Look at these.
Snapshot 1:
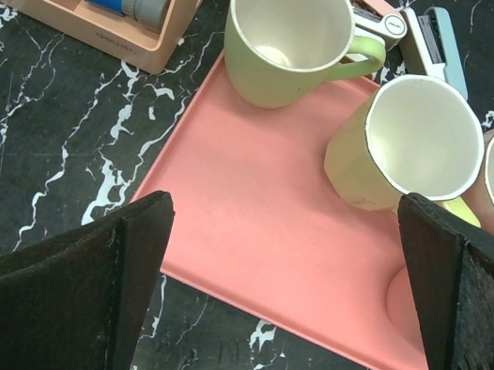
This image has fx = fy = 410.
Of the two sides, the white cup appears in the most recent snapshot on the right.
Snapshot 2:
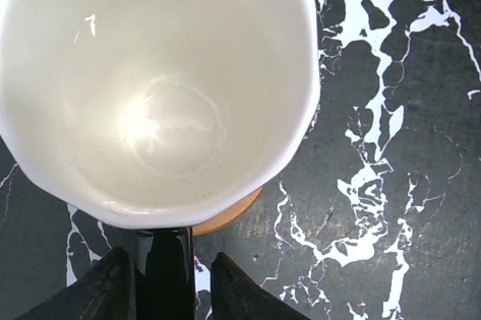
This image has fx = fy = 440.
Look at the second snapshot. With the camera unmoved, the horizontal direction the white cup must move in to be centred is right.
